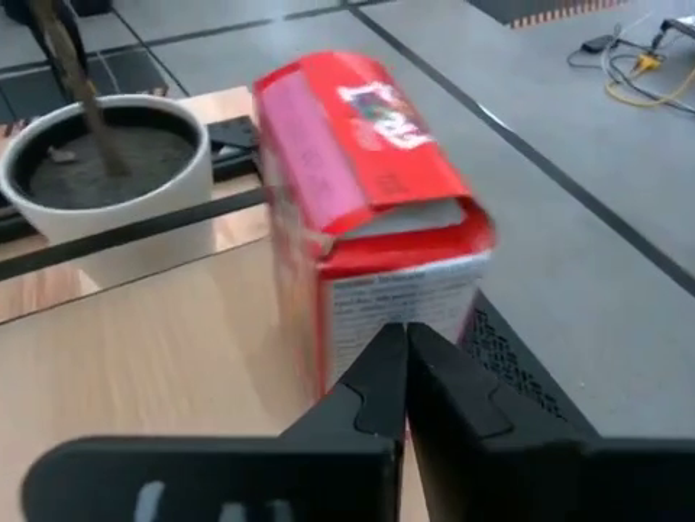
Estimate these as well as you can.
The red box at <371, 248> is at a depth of 10cm.
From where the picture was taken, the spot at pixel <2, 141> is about 55cm away.
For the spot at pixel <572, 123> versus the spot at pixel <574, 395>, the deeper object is the spot at pixel <572, 123>.
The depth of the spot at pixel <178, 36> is 259cm.
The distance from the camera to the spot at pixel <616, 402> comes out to 120cm.
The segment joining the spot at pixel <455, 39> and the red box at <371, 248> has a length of 287cm.
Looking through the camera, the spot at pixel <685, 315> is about 139cm away.
